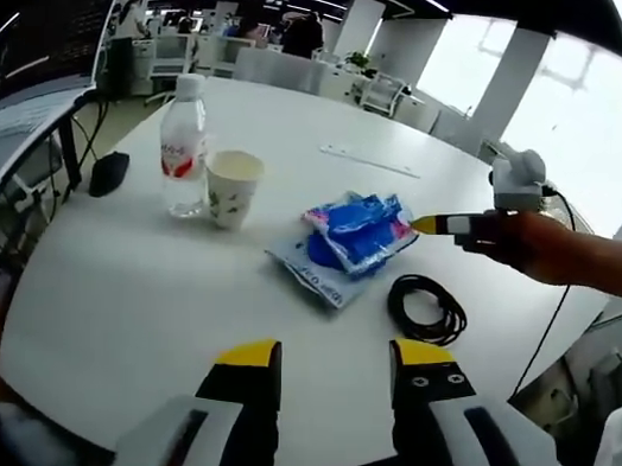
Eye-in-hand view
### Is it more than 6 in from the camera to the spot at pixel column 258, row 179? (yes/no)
yes

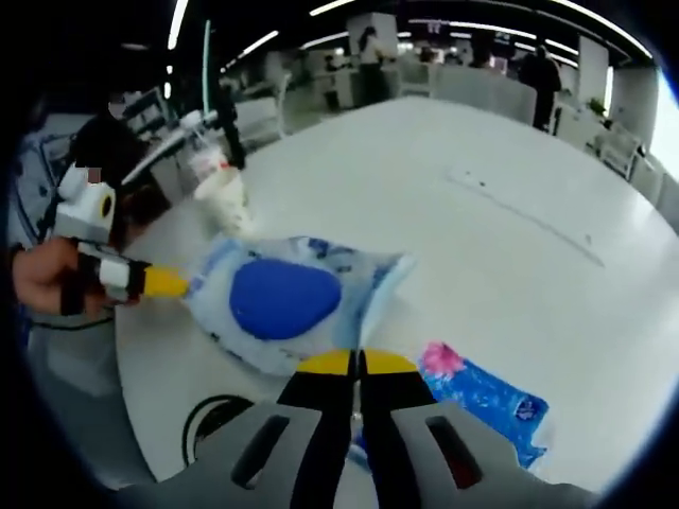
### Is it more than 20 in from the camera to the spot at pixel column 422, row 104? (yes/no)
yes

